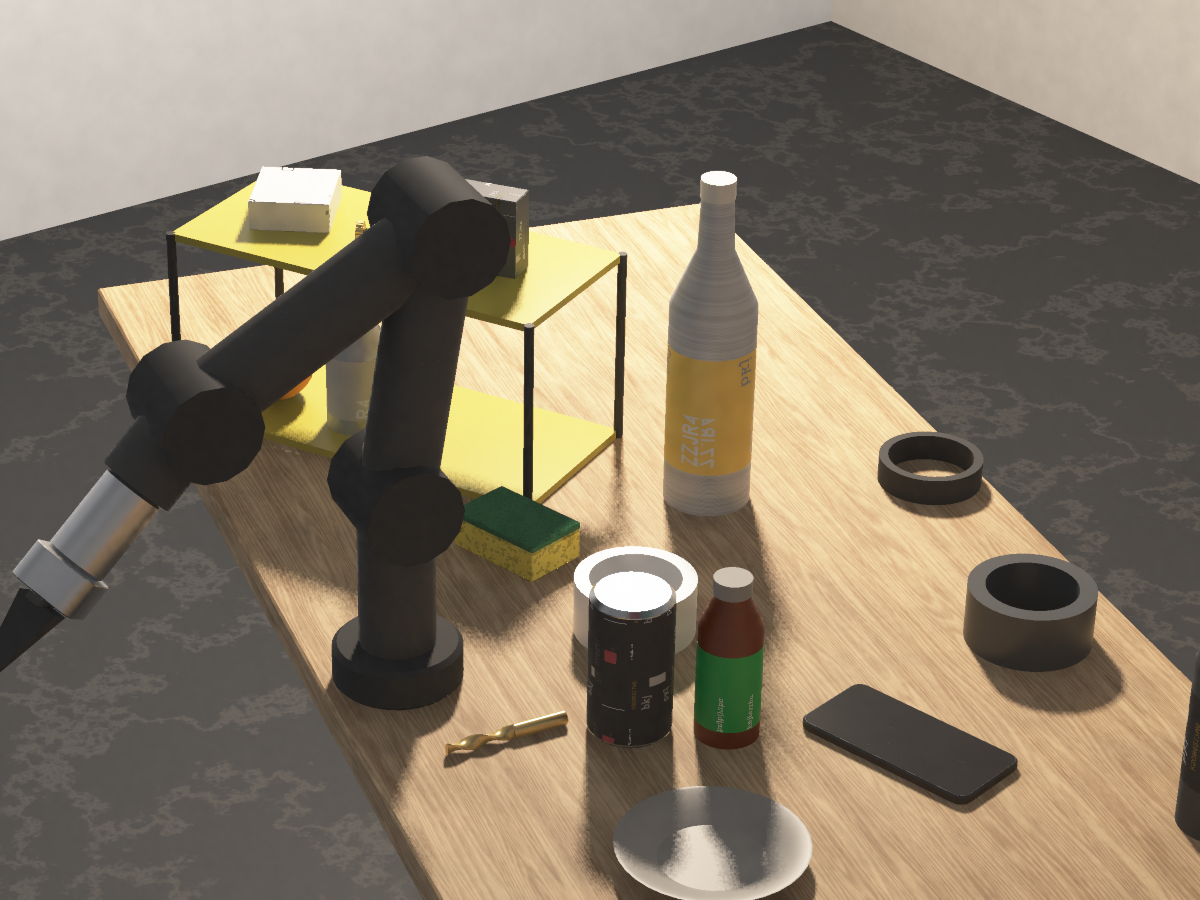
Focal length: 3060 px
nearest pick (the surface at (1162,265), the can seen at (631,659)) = can seen at (631,659)
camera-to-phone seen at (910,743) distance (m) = 2.3
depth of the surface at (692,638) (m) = 2.5
